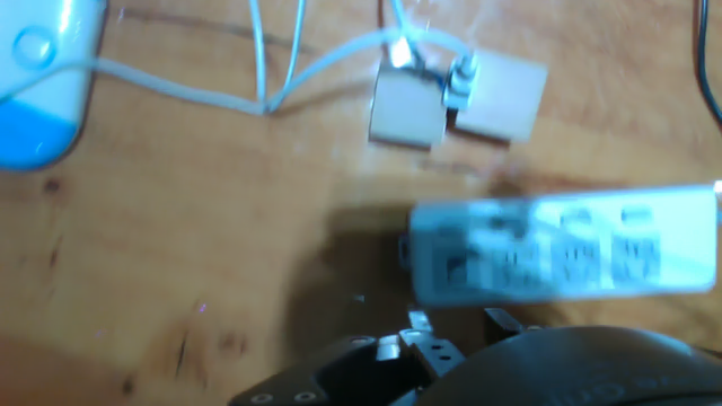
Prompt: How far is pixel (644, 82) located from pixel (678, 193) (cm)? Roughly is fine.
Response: Around 9 cm.

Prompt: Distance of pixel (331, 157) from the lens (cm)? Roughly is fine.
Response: Around 39 cm.

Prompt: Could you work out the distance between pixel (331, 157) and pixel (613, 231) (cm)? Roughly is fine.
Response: Around 21 cm.

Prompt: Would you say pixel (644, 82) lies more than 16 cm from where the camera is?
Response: Yes.

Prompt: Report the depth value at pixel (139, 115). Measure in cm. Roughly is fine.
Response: Around 39 cm.

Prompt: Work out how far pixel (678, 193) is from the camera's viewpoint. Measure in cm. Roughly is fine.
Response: Around 36 cm.

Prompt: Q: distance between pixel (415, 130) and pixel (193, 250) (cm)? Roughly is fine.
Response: Around 20 cm.

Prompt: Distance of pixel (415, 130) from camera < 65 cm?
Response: Yes.

